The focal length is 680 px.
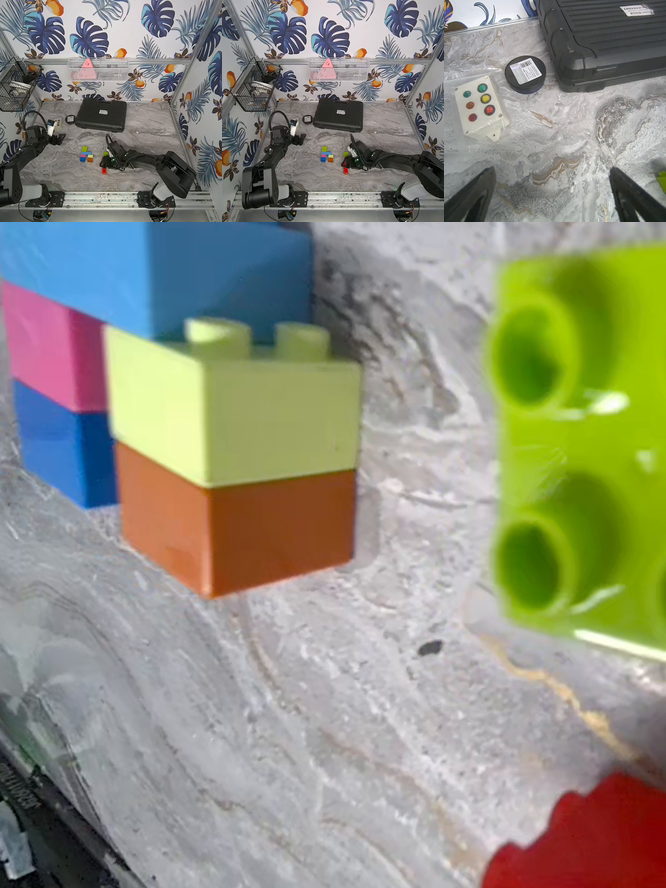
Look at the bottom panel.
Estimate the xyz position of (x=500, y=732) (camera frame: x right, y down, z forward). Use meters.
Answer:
(0.030, 0.031, 0.121)

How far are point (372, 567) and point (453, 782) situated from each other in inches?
1.72

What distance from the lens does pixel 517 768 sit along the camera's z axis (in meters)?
0.120

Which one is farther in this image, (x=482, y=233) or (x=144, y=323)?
(x=144, y=323)

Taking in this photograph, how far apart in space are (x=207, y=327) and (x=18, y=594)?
0.776ft

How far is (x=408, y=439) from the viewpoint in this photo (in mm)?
127

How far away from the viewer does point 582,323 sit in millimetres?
50

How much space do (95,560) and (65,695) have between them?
0.264 ft

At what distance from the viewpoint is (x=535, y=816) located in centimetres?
11.8

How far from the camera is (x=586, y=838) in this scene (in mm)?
88

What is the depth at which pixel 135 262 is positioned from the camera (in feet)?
0.415

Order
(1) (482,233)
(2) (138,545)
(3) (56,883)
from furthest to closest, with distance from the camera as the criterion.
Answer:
(3) (56,883), (2) (138,545), (1) (482,233)

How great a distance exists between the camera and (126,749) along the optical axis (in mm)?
274

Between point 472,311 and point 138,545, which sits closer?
point 472,311

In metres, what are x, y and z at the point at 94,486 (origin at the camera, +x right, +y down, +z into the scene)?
(-0.046, -0.013, 0.166)

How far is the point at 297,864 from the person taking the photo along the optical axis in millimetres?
194

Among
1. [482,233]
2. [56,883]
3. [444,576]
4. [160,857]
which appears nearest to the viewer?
[482,233]

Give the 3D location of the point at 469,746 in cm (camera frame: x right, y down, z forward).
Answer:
(2.6, 3.5, 12.9)

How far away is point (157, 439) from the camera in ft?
0.438

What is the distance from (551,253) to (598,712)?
0.066m

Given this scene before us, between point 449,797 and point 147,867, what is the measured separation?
7.19 inches

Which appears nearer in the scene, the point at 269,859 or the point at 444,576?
the point at 444,576

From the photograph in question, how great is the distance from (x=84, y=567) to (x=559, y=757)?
19.5cm
